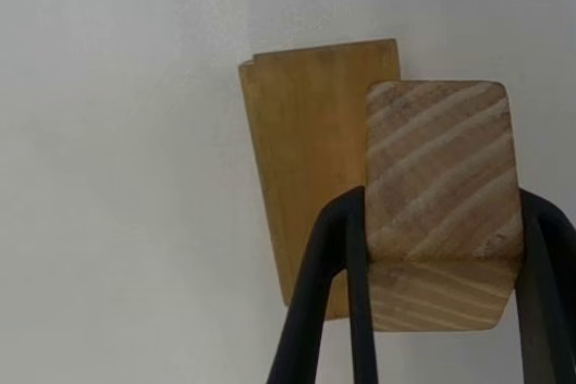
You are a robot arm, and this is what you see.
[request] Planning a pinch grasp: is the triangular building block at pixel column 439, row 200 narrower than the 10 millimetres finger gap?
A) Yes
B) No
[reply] B) No
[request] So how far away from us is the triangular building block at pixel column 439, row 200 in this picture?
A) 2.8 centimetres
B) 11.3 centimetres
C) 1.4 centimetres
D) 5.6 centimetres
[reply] B) 11.3 centimetres
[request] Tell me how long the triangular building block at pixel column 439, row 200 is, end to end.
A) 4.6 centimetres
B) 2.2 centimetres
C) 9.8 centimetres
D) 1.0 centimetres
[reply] A) 4.6 centimetres
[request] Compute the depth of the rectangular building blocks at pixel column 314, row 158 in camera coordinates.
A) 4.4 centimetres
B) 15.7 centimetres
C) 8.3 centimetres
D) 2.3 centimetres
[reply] B) 15.7 centimetres
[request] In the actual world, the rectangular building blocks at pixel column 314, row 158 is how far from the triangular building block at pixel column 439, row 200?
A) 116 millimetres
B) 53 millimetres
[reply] B) 53 millimetres
